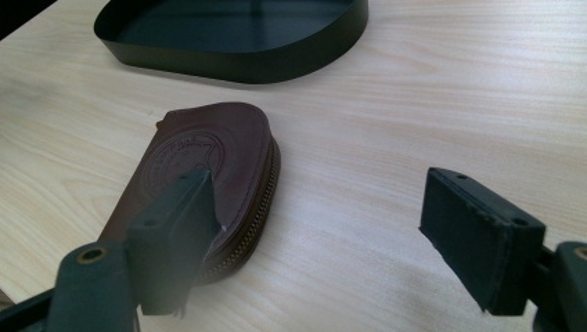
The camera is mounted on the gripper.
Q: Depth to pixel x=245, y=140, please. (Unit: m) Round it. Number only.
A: 0.17
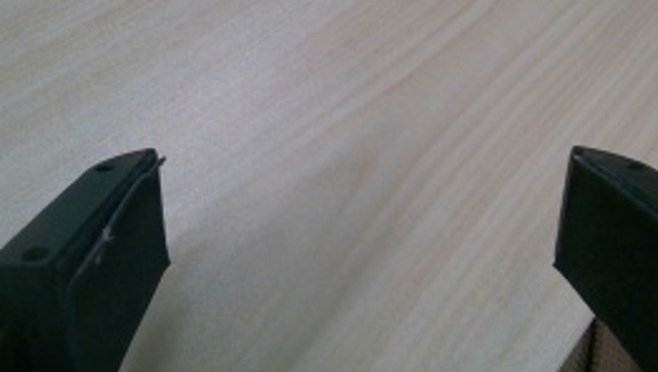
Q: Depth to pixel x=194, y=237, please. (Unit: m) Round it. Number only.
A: 0.13
